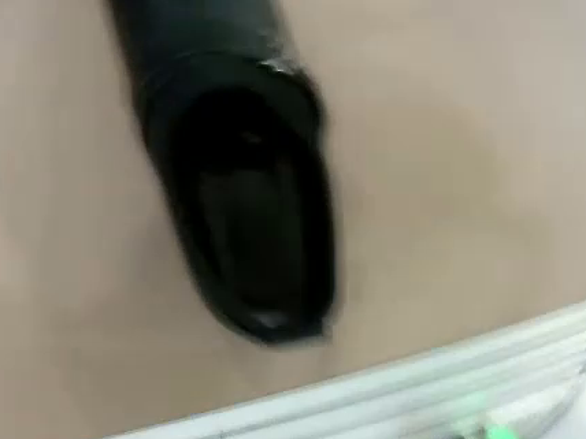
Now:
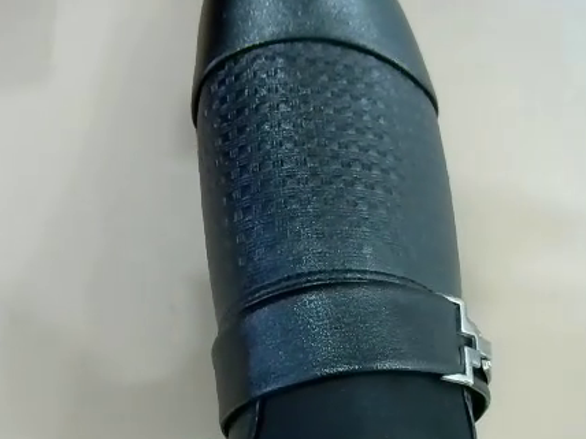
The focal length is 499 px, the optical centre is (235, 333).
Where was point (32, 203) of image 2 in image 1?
[7, 72]
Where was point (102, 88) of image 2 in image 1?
out of view
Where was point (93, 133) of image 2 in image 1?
[45, 19]
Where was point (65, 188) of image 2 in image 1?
[29, 57]
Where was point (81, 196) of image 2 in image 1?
[41, 60]
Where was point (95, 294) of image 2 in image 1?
[58, 124]
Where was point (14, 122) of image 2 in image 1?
out of view
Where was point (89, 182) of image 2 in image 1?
[46, 50]
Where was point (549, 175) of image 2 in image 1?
out of view
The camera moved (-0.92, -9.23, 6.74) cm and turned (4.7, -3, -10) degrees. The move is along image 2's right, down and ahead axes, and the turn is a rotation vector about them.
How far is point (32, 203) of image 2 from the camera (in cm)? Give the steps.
Same point in image 1: (7, 72)
Lens distortion: too large to triangulate
Depth ≈ 17.9 cm
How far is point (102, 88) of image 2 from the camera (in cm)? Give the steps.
Same point in image 1: out of view, so can't triangulate
Depth ≈ 16.6 cm
